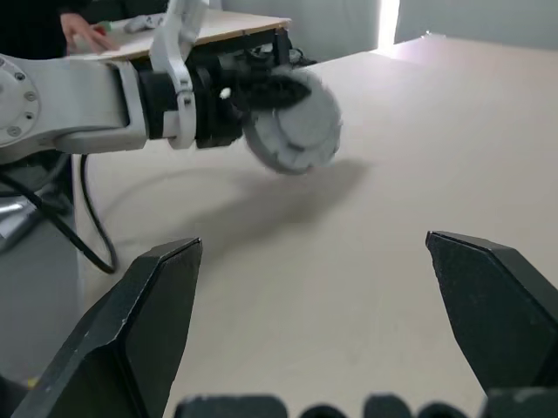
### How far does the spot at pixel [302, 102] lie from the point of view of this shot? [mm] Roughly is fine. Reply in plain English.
The depth is 273 mm.

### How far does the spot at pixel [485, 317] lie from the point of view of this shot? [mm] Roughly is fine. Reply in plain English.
Around 76 mm.

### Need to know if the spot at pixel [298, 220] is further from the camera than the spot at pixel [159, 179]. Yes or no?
no

